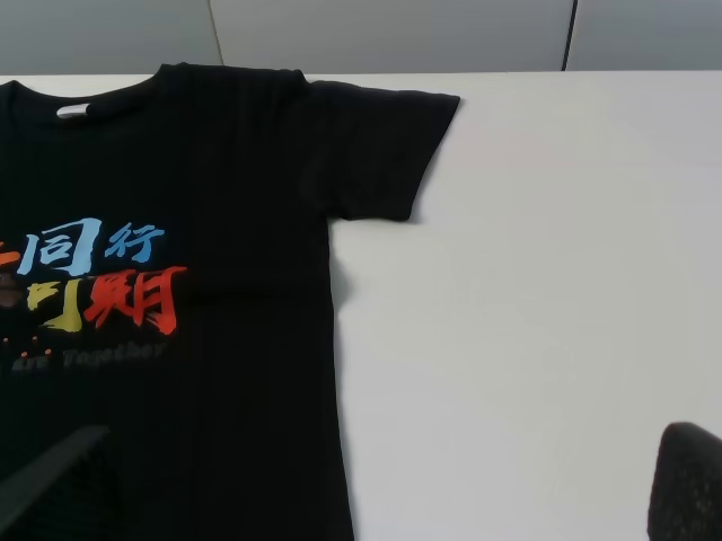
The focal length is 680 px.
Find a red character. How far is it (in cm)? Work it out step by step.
Position in the image: (111, 287)
Edges: (91, 292), (172, 300)
Apparent span = √((172 − 91)² + (300 − 292)²) = 81 px
True span ≈ 5.5 cm
Distance from the camera = focal length × true span / apparent span = 680 × 5.5 / 81 = 46.2 cm
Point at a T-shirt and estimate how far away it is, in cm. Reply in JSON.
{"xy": [169, 414], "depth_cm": 42.4}
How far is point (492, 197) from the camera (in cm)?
54.1
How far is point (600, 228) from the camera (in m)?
0.512
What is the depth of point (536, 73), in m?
0.653
